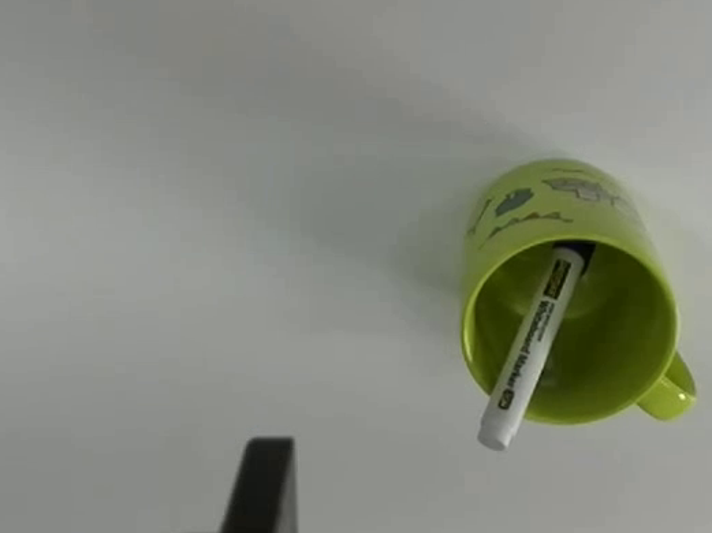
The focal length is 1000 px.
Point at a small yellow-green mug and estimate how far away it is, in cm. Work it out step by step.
Pixel: (556, 202)
Endpoints: (569, 160), (581, 421)
Span in pixels = √((581 - 569)² + (421 - 160)²) = 261 px
Actual span ≈ 11.5 cm
Depth = focal length × actual span / span in pixels = 1000 × 11.5 / 261 = 44.1 cm
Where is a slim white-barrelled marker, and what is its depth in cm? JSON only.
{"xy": [514, 390], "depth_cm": 39.7}
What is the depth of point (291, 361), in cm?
51.7
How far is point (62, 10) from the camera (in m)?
0.44
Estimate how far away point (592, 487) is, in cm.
54.1
